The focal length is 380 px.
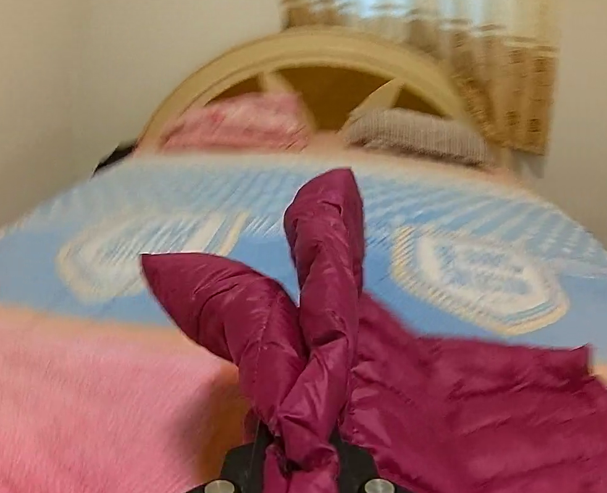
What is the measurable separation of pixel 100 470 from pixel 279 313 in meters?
0.238

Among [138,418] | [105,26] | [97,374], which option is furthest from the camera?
[105,26]

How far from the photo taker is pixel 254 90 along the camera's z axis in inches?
69.54

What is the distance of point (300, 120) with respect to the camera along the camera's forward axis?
1.681 metres

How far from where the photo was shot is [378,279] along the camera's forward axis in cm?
54.0

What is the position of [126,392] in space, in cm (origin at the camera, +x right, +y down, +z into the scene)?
(-16.9, 13.3, 31.3)

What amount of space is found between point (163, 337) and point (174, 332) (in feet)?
0.051

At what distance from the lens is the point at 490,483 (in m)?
0.211

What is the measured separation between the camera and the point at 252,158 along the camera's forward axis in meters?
1.227

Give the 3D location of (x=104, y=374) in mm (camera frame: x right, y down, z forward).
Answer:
(-204, 123, 331)

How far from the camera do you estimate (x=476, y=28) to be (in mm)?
1531

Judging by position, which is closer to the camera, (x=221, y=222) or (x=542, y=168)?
(x=221, y=222)

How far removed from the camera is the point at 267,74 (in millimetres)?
1732

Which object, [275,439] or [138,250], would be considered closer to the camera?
[275,439]

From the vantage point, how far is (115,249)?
59.1 cm

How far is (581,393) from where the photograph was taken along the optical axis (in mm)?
291

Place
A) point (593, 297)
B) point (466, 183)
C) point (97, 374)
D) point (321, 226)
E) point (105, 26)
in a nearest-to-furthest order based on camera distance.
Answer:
point (321, 226) → point (97, 374) → point (593, 297) → point (466, 183) → point (105, 26)

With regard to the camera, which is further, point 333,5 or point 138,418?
point 333,5

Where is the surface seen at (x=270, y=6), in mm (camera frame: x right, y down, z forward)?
(-151, -1230, 1638)

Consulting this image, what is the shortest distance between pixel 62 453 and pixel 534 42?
7.278 ft

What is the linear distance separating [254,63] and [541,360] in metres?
1.792

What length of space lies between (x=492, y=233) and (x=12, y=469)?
0.902m

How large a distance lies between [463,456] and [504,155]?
1866mm
